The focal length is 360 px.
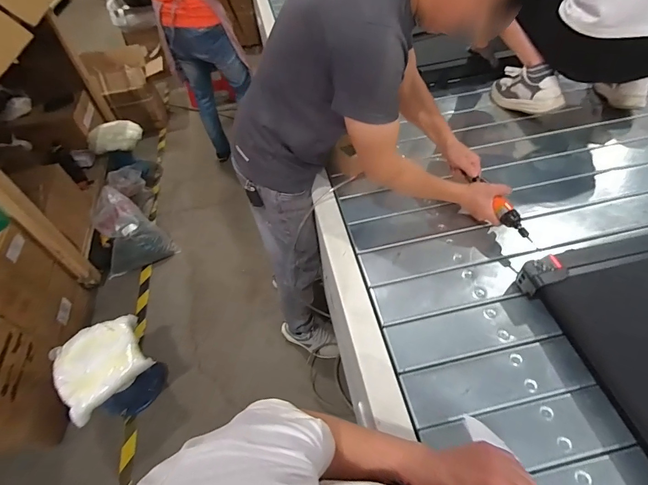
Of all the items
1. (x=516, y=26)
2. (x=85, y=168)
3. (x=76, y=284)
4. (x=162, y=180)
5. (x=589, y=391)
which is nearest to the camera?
(x=589, y=391)

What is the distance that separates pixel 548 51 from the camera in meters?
1.268

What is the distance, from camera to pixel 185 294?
2.033 metres

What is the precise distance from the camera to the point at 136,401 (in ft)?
4.576

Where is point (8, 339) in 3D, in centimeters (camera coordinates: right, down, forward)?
(-106.6, 32.8, 121.1)

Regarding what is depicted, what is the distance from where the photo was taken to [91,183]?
6.878 ft

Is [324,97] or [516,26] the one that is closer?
[324,97]

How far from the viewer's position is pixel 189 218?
2000 millimetres

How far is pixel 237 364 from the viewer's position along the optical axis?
4.984 ft

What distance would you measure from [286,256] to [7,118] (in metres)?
2.162

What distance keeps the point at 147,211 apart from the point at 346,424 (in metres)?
2.159

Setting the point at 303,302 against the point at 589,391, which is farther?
the point at 303,302

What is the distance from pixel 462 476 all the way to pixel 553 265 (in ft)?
1.802

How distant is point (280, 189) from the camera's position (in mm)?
947

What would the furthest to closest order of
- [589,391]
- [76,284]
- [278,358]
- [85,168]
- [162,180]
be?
[162,180]
[85,168]
[76,284]
[278,358]
[589,391]

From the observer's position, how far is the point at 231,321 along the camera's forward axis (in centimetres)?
157.2

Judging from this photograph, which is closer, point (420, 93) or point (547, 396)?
point (547, 396)

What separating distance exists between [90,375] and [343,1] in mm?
1299

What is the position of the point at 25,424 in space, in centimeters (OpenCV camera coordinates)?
(-98.9, 60.6, 118.8)

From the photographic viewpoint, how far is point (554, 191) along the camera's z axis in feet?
3.439

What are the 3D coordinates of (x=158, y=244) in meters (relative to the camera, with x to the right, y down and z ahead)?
(-0.857, 0.008, 1.850)

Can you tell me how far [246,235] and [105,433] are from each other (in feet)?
3.690

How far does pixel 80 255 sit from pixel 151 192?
676mm
